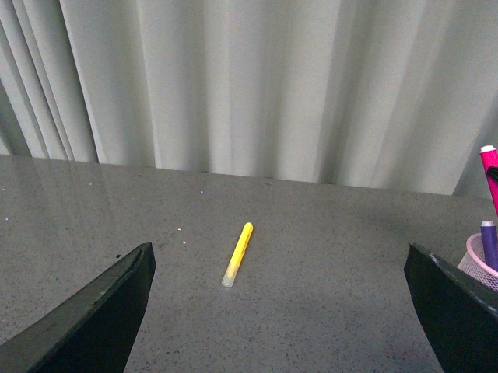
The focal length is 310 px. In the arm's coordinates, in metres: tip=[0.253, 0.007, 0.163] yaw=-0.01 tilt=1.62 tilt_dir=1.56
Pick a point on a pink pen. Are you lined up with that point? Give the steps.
Pink pen: pixel (488, 153)
Going straight down, the gripper lands: below the image
Gap right in the image ≈ 0.240 m
Gap up in the image ≈ 0.217 m
Image right, in the arm's axes = (cos(yaw), sin(yaw)) = (cos(-0.01), sin(-0.01)) = (1.000, -0.010)
Image up, in the arm's axes = (-sin(yaw), cos(yaw)) = (0.010, 1.000)
Move = gap right · image right + gap up · image up = 0.240 · (1.000, -0.010) + 0.217 · (0.010, 1.000) = (0.242, 0.215) m
New position = tip + move = (0.253, 0.007) + (0.242, 0.215) = (0.495, 0.222) m
Length of the move = √(0.242² + 0.215²) = 0.324 m
Lined up (within 0.02 m)? 0.324 ≥ 0.02, so no
